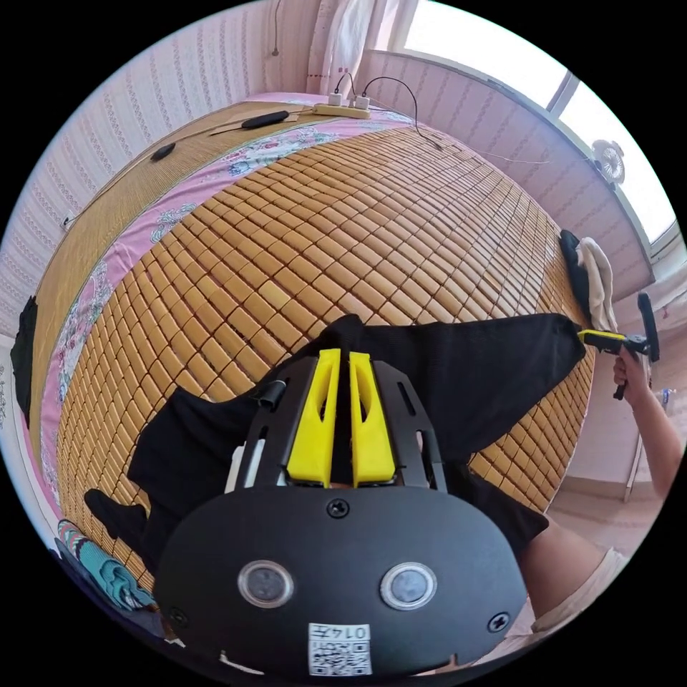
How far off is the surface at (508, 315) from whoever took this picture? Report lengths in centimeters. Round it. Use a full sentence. The distance between the lens and the surface at (508, 315) is 26 centimeters.
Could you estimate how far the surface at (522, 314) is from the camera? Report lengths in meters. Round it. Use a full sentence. Seen from the camera, the surface at (522, 314) lies at a depth of 0.27 meters.
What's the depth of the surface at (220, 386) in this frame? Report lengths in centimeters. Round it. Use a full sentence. The estimated depth of the surface at (220, 386) from the camera is 19 centimeters.
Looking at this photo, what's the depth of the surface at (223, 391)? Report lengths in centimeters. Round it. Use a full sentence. The surface at (223, 391) sits 19 centimeters from the camera.
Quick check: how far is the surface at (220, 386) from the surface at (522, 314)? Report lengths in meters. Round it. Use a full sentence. The surface at (522, 314) lies at a distance from the surface at (220, 386) of about 0.46 meters.
